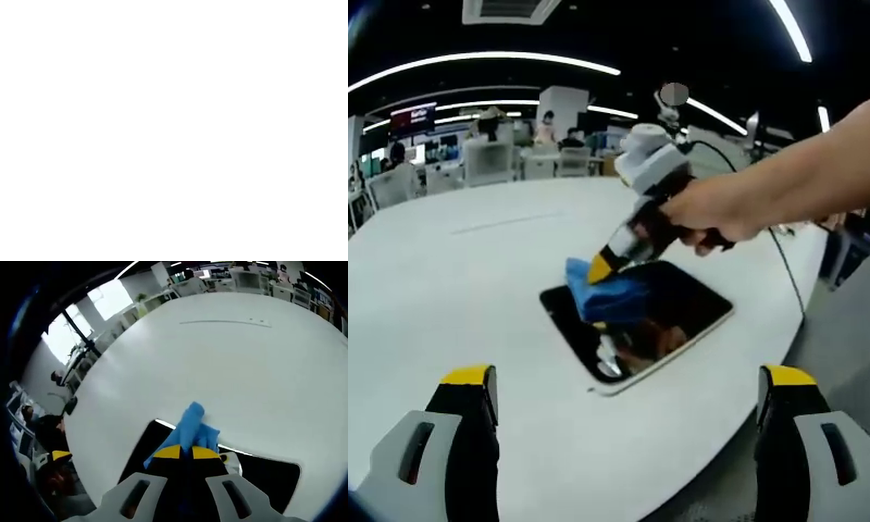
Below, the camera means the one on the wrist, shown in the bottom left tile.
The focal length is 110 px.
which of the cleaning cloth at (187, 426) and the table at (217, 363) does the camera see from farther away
The table.

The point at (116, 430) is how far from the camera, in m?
0.189 meters.

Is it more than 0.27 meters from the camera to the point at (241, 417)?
No.

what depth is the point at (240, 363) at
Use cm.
17.7 centimeters.

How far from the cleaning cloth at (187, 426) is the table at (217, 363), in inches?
5.2 inches.

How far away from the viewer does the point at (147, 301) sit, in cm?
260.3 centimeters.

